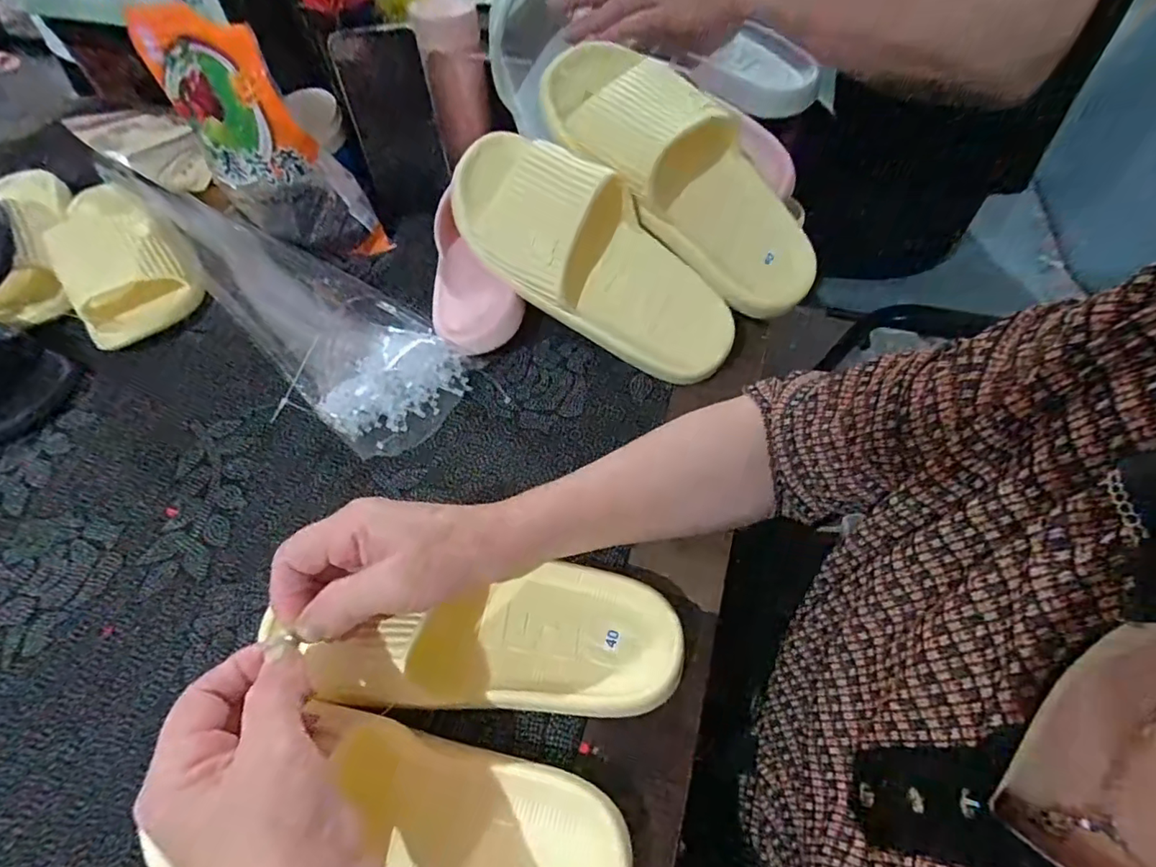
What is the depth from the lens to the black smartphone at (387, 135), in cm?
54.7
